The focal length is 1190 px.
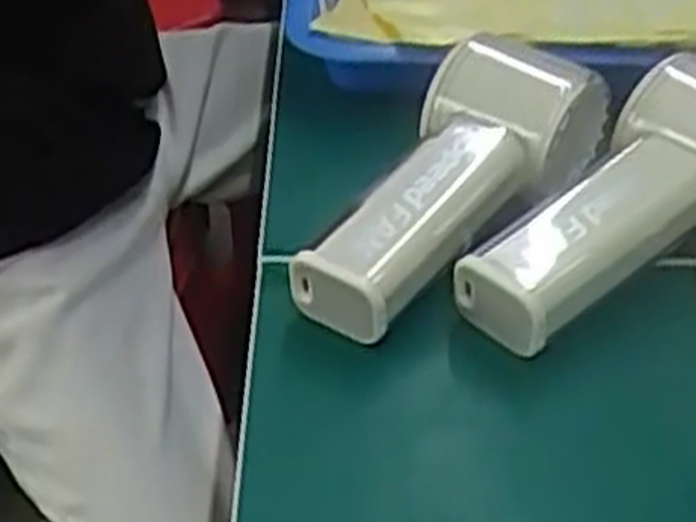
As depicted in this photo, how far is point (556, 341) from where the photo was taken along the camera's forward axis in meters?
0.42

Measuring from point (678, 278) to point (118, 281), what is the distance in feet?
1.43

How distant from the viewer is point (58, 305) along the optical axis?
0.78m

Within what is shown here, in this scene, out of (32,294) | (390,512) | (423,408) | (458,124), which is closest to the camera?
(390,512)

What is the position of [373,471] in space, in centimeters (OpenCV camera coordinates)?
(0.8, 6.6, 36.7)

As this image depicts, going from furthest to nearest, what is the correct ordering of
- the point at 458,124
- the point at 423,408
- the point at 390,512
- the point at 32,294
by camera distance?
the point at 32,294 > the point at 458,124 > the point at 423,408 > the point at 390,512

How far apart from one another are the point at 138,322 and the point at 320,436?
1.378ft

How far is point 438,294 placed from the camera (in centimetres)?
43.0

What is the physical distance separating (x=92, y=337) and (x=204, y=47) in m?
0.39

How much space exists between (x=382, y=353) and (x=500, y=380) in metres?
0.04

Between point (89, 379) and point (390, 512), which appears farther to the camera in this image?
point (89, 379)

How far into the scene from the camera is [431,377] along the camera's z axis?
0.41m

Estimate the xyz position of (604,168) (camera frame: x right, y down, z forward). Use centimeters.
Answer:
(9.6, -3.4, 45.0)

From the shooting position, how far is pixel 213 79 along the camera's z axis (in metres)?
1.02

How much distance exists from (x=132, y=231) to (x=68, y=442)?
0.16m

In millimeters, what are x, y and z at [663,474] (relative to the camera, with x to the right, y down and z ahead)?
(100, 68, 378)

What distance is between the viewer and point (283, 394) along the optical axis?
39.3cm

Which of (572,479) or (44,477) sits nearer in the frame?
(572,479)

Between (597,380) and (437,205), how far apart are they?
8.5cm

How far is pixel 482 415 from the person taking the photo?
0.40 meters

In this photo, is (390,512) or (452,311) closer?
(390,512)

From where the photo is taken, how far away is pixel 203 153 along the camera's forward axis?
1003 mm

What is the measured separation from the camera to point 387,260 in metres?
0.41
